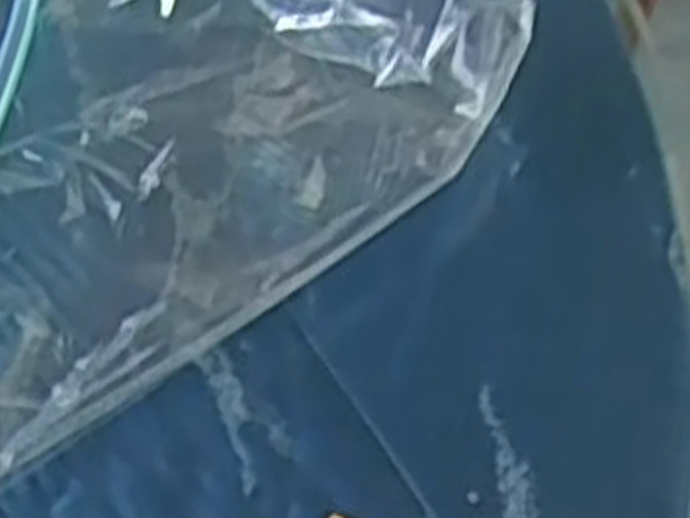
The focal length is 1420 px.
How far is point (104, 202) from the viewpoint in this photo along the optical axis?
1.466 feet

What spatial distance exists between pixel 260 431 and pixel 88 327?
0.062 meters

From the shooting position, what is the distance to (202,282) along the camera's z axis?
43.0cm

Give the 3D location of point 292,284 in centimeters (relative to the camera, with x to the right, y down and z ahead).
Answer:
(-1.6, 0.8, 42.8)

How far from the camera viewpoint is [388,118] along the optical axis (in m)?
0.475

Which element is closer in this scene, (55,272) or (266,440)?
(266,440)

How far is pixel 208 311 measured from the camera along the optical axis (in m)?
0.420

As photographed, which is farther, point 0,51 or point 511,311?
point 0,51

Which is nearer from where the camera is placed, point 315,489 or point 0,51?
point 315,489

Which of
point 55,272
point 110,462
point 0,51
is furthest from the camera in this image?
point 0,51

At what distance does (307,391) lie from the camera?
40.6 centimetres

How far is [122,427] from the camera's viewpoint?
1.281 ft

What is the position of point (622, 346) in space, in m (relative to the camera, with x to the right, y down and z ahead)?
(0.083, 0.026, 0.434)

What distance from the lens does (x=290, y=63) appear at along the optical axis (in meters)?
0.488

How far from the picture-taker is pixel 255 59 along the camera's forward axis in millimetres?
489

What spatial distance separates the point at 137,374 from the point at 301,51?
0.466 feet

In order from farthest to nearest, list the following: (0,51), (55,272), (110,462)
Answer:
(0,51) > (55,272) > (110,462)

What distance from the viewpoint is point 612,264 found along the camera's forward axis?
18.12 inches

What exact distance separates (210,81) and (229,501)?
16.8 cm

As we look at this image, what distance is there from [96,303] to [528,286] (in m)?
0.134

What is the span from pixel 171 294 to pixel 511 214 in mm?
121

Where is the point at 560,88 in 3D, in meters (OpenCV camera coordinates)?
(0.077, -0.061, 0.517)

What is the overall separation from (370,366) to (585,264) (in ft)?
0.287
